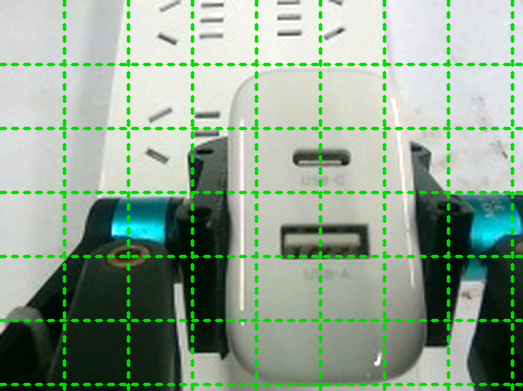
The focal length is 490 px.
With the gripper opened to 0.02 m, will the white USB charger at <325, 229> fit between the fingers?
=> no
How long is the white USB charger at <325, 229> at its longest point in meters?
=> 0.063 m
